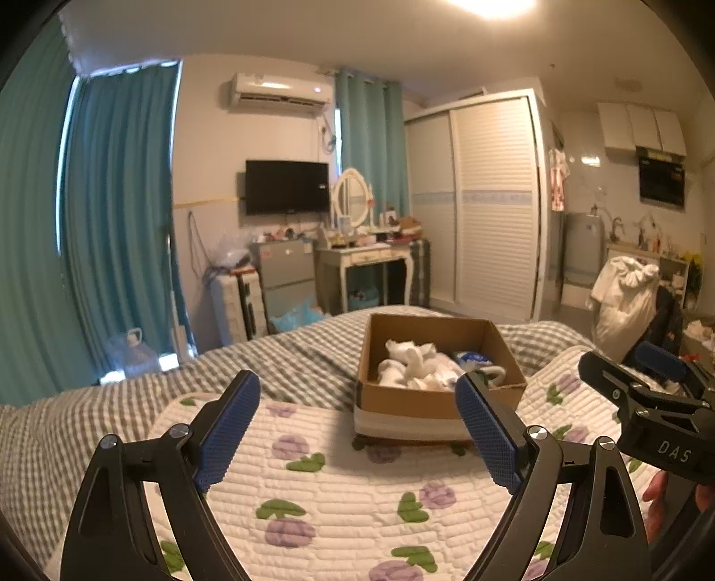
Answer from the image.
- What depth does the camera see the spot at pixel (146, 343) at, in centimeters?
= 162.2
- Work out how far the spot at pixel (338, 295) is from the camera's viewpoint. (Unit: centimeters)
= 218.9
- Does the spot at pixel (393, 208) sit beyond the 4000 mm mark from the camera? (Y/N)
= N
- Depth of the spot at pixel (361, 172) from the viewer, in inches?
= 93.7
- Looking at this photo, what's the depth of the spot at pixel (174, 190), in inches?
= 61.7
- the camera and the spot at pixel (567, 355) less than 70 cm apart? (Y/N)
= Y
